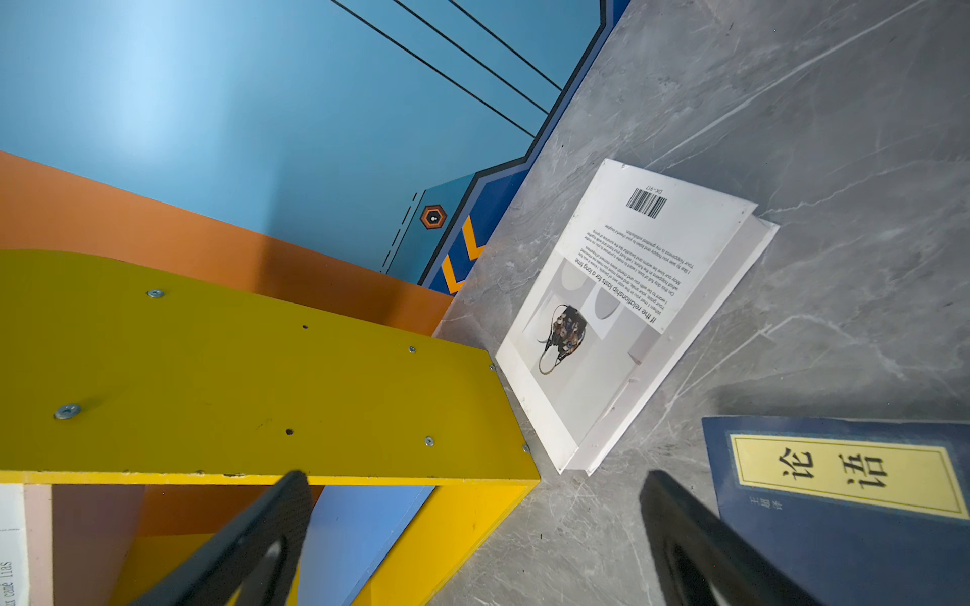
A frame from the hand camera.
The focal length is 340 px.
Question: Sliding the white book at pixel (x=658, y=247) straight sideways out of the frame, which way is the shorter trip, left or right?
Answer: Right.

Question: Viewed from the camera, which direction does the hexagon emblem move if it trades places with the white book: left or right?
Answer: Right.

